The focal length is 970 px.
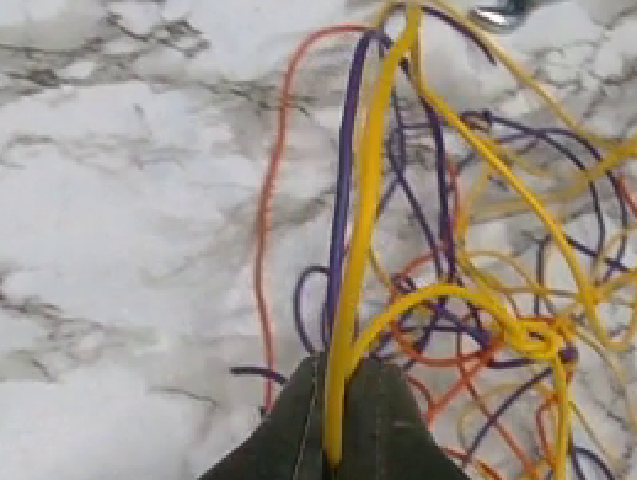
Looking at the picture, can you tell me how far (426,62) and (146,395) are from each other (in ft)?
0.450

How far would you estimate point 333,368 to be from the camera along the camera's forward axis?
5.35 inches

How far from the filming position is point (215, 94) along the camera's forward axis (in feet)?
0.924

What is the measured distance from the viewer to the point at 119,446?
24.9 cm

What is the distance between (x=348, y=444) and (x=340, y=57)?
208 millimetres

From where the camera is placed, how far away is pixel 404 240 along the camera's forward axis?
0.291 m

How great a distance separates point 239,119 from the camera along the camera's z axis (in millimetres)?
282

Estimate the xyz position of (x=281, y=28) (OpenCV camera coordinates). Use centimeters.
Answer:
(-1.1, -6.4, 29.4)

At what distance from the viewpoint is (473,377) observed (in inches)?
11.33

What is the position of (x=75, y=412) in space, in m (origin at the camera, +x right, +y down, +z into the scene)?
(-0.061, 0.043, 0.247)

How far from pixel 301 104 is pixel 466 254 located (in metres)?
0.068

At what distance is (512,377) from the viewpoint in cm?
29.2

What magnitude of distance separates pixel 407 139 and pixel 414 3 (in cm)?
4.7

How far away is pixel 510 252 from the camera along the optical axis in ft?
0.996

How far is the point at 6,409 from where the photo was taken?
242 mm

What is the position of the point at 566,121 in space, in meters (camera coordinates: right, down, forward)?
(0.085, -0.040, 0.323)
